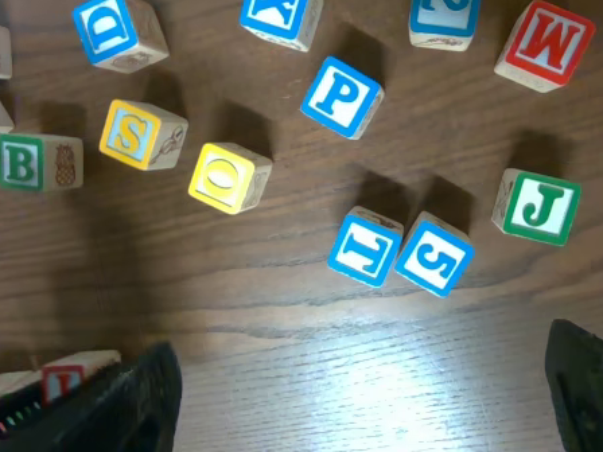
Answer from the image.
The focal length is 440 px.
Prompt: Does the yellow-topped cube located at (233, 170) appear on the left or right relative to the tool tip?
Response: left

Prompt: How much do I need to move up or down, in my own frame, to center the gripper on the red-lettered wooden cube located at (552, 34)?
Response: up 2.4 inches

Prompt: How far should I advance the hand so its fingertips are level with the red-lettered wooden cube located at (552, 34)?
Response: about 5.3 inches

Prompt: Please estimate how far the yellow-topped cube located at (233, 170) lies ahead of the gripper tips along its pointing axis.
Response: about 5.5 inches

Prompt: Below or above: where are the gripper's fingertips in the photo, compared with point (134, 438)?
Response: above

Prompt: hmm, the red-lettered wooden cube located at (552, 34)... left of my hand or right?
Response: right

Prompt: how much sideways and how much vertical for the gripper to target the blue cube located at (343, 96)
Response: left 0.1 inches, up 1.3 inches

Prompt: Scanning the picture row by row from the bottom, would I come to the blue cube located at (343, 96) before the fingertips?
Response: no

